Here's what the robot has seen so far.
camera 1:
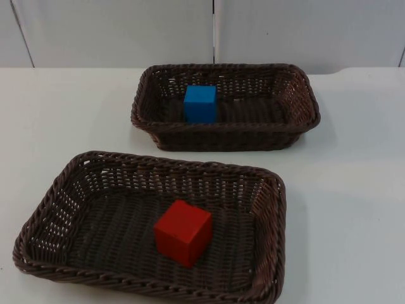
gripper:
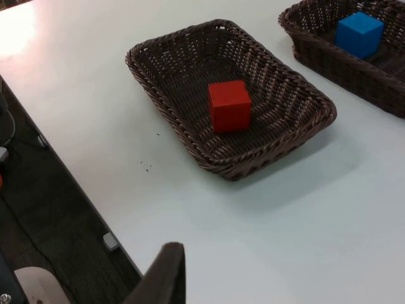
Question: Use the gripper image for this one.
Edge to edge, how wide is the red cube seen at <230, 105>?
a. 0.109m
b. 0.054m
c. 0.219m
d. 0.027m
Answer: b. 0.054m

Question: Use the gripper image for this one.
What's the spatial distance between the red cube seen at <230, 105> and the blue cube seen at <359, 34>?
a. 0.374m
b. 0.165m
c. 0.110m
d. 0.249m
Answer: d. 0.249m

